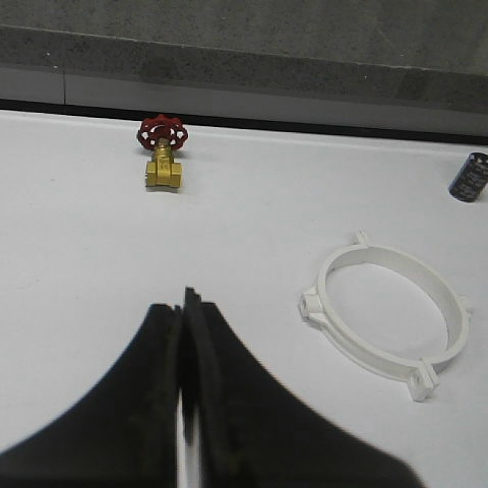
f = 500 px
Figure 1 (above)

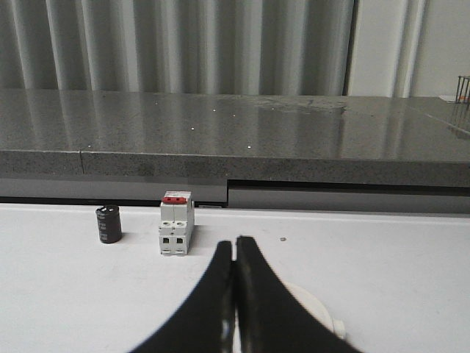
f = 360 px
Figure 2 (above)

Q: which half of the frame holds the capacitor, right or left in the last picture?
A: Left.
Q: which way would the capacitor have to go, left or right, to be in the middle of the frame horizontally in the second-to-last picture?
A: Left.
